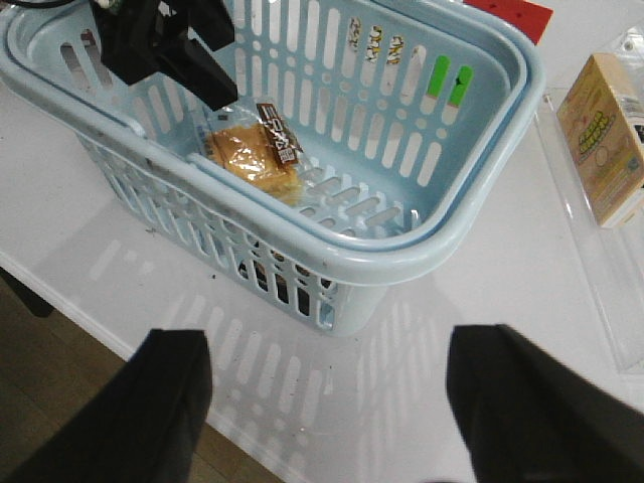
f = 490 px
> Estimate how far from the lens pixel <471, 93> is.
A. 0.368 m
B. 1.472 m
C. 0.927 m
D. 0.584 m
A.
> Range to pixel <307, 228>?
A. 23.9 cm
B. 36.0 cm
A.
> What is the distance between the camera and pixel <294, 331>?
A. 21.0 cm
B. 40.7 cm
B.
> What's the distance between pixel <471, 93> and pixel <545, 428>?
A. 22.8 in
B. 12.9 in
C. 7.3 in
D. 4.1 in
B.
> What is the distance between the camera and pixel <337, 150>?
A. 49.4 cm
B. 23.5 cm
A.
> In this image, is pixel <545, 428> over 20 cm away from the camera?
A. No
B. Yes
A.
